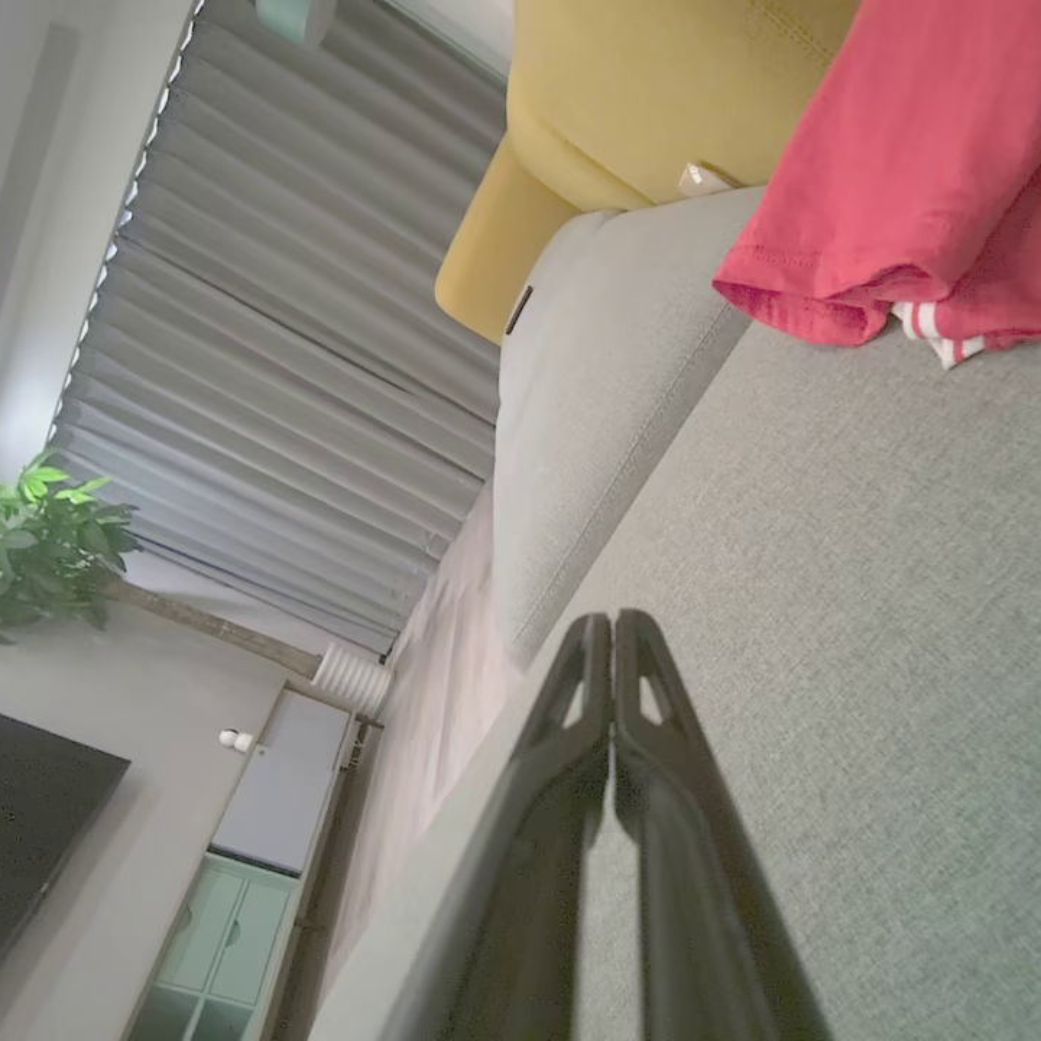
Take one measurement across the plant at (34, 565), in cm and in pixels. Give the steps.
Physical size ≈ 80.0 cm
Edges: (1, 645), (72, 479)
Size in the image = sqrt((72 - 1)^2 + (645 - 479)^2) = 181 px
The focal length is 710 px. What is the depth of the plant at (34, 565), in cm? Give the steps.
Depth = focal length * physical size / size in the image = 710 * 80.0 / 181 = 313.8 cm
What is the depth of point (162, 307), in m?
3.445
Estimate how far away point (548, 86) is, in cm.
111.7
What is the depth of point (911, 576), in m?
0.200
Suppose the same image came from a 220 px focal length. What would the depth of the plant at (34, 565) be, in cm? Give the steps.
Depth = focal length * physical size / size in the image = 220 * 80.0 / 181 = 97.2 cm
